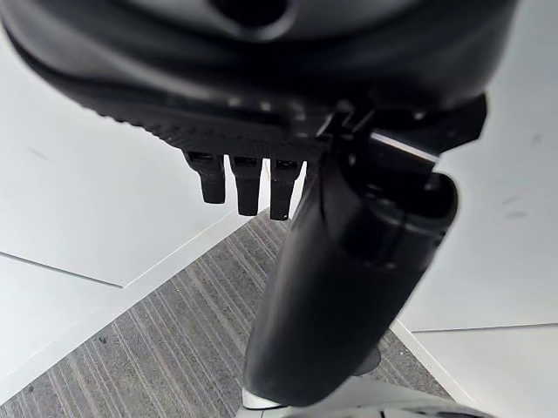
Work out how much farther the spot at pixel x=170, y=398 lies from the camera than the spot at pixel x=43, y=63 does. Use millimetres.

522

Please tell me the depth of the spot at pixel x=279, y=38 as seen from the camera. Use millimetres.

40

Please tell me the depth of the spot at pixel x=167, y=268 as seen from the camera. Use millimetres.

644

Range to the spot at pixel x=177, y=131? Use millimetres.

64

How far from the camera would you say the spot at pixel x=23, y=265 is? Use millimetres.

413

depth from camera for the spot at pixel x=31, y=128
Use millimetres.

288

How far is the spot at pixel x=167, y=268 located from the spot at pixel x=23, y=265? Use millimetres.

266

